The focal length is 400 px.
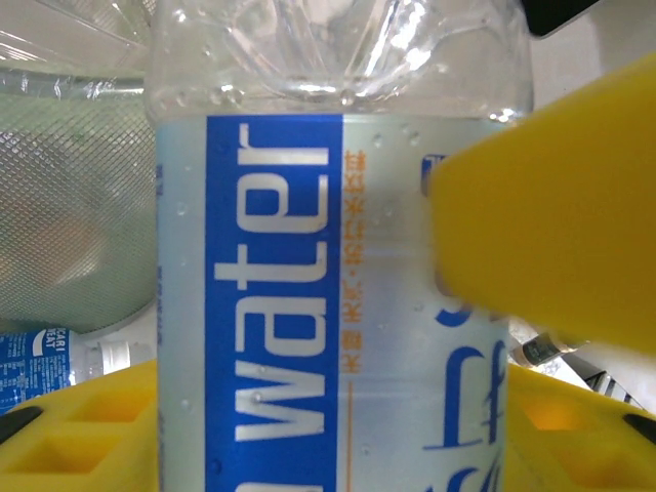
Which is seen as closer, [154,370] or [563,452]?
[563,452]

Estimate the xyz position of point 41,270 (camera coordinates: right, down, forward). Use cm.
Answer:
(-20.0, 1.8, 27.8)

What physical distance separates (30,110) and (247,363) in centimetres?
18.0

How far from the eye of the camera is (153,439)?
0.06 m

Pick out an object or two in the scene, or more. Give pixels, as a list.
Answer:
- clear bottle [277,308]

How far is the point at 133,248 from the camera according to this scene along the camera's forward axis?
0.31 metres

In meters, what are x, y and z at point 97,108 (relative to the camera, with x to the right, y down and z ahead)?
(-0.105, -0.063, 0.183)

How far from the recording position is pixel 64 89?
0.17 meters

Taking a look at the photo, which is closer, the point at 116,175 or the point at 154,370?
the point at 154,370

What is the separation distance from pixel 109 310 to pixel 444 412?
374 mm

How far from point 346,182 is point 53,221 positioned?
10.23 inches

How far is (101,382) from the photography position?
0.07m

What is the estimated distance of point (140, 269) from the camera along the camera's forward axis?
34.7cm

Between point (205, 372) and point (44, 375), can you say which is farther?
point (44, 375)

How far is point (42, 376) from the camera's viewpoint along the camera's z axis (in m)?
0.29

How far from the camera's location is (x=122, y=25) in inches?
14.12

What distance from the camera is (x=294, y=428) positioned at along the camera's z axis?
0.167 feet

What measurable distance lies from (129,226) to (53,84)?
0.14 m
